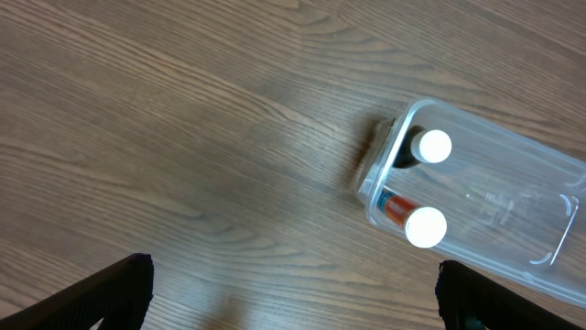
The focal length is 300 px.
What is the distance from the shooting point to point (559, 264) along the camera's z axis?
0.407m

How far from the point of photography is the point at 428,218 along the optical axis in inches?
9.47

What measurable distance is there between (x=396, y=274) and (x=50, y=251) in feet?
1.434

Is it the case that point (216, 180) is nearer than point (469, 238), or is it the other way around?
point (216, 180)

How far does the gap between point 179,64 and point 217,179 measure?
0.145 metres

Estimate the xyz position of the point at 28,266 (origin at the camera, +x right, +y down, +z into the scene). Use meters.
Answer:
(-0.324, 0.123, 0.360)

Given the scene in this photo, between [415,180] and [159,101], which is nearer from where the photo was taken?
[159,101]

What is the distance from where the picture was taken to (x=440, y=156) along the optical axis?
10.37 inches

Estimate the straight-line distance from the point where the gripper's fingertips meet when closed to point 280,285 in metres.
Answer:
0.312

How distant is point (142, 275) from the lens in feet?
0.294

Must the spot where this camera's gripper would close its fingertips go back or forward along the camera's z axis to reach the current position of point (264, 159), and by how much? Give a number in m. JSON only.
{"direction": "forward", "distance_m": 0.274}

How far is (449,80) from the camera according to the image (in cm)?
37.8

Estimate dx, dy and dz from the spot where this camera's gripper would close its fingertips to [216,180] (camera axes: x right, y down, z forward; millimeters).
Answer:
(-95, -16, 272)

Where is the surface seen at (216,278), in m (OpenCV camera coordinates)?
(-0.099, 0.143, 0.377)

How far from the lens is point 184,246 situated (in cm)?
37.1

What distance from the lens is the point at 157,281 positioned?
1.220 feet

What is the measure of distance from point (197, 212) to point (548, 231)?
0.470m

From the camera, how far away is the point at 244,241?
375 millimetres

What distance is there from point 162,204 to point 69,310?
325 mm

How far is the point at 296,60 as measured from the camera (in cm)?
36.3

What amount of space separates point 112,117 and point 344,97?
0.283 m

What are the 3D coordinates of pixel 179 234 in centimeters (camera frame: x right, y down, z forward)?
(-14.3, 8.5, 36.9)

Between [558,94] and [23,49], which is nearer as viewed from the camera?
[23,49]

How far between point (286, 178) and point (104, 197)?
0.730 ft

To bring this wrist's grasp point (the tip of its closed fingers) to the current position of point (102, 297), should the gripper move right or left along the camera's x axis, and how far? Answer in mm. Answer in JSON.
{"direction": "left", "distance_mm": 46}
